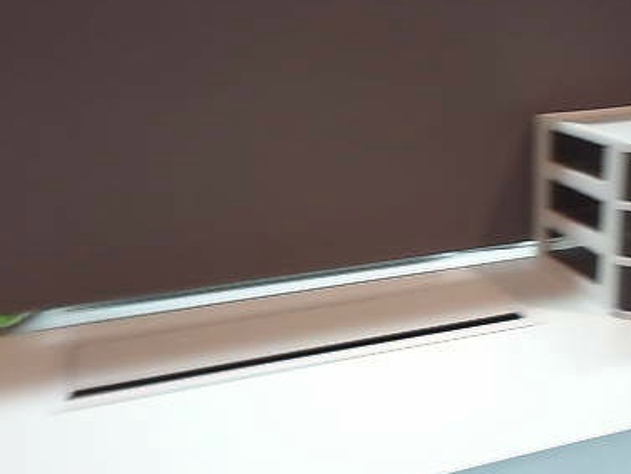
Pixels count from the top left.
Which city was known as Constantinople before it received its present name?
The city now called Istanbul was formerly known as Constantinople.
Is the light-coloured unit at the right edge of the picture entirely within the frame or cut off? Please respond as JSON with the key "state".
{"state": "cut off"}
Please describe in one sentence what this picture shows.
The picture shows a slightly blurred view of a pale surface with a long dark slot, a dark brown panel behind it, and part of a light-coloured rack-like unit with dark openings on the right.
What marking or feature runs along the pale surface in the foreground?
A long, straight, narrow black line or slot runs along the pale surface.
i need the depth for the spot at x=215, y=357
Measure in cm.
approx. 61.9 cm
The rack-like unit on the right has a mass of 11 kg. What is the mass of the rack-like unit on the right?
The rack-like unit on the right has a mass of 11 kg.
